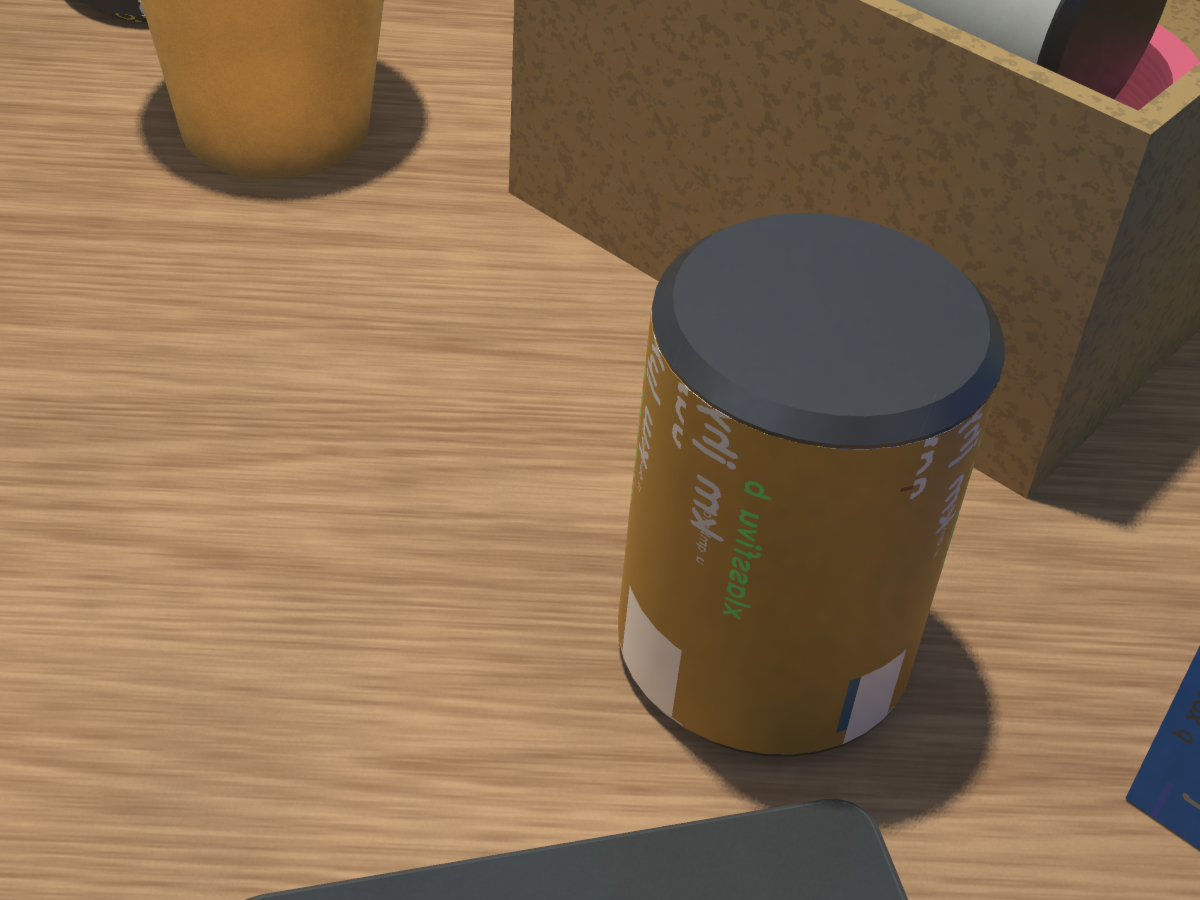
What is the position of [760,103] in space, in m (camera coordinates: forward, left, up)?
(0.462, -0.044, 0.095)

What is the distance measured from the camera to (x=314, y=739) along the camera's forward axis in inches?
15.59

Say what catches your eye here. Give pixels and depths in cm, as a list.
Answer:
- can [799, 476]: 33.2 cm

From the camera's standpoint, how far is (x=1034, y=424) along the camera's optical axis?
453 millimetres

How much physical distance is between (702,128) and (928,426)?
18.0cm

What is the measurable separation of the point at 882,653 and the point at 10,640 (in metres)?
0.21

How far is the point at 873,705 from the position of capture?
0.39 m

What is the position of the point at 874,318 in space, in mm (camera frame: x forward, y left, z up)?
(347, -57, 27)

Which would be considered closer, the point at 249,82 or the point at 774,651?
the point at 774,651

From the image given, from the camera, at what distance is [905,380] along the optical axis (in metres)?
0.33

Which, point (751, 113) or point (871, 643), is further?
point (751, 113)

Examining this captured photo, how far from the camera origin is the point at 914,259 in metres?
0.36

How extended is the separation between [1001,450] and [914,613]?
10.5cm

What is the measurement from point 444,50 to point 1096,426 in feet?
0.91

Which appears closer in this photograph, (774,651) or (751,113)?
(774,651)

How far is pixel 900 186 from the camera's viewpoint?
44.3 centimetres

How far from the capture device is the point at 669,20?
46.9 cm

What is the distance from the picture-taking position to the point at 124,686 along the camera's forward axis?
0.40 meters
